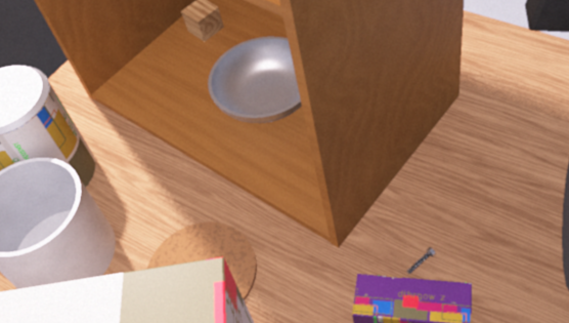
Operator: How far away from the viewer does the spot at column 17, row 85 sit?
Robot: 22.0 in
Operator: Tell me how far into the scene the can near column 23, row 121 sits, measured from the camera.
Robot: 21.2 in
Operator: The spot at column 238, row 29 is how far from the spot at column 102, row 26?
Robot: 5.4 in
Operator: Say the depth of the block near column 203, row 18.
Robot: 27.2 in
